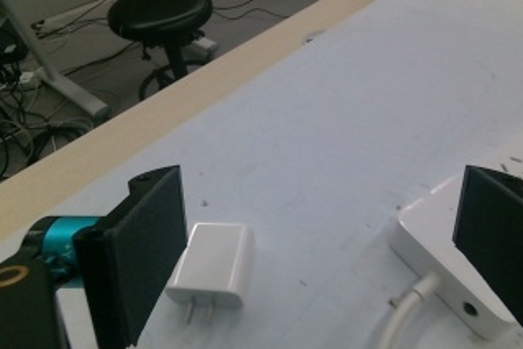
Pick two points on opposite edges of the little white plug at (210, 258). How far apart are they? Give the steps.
Real size: about 5.3 cm
Edges: (203, 306), (216, 223)
Size in pixels = sqrt((216 - 203)^2 + (306 - 223)^2) = 84 px
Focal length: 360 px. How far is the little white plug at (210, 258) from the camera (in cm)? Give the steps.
Depth = focal length * real size / size in pixels = 360 * 5.3 / 84 = 22.7 cm
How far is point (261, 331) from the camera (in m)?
0.216
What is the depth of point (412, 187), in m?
0.283
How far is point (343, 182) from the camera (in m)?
0.289
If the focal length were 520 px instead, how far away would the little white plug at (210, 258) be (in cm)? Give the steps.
Depth = focal length * real size / size in pixels = 520 * 5.3 / 84 = 32.8 cm
